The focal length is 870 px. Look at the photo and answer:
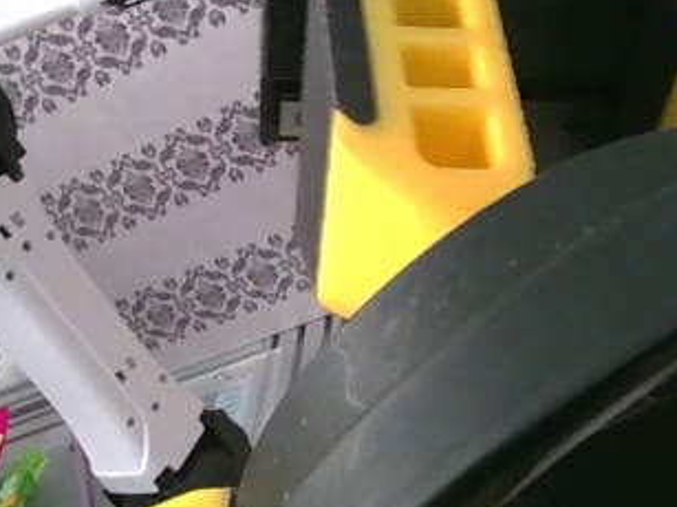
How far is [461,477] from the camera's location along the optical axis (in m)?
0.053

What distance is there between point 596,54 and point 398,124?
0.075 meters

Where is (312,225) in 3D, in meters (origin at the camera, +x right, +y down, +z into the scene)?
(-0.004, -0.004, 0.134)

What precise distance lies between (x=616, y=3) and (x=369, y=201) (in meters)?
0.080

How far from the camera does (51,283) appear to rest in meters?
0.453

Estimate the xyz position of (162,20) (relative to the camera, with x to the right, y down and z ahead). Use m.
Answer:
(-0.149, -0.196, 0.714)

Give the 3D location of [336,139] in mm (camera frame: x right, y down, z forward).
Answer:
(0, -15, 112)

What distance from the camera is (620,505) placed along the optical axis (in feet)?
0.380

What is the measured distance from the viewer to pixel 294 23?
16.8cm

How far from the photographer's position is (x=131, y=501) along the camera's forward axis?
0.507 meters

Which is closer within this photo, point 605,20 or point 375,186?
point 375,186

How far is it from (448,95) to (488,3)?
2.0 cm

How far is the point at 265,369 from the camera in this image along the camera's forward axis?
832mm

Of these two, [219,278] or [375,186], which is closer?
[375,186]

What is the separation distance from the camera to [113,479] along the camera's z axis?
500mm

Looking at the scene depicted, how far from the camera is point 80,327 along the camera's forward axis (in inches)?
18.33

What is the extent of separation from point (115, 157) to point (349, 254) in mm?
700

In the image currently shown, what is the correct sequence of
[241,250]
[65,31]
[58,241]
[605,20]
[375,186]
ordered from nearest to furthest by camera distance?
[375,186], [605,20], [58,241], [65,31], [241,250]

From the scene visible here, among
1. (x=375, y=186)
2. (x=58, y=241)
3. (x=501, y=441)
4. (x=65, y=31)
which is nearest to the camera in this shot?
(x=501, y=441)

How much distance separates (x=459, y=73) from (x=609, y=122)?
6.8 centimetres

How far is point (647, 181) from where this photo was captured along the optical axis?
61mm

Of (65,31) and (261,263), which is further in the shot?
(261,263)
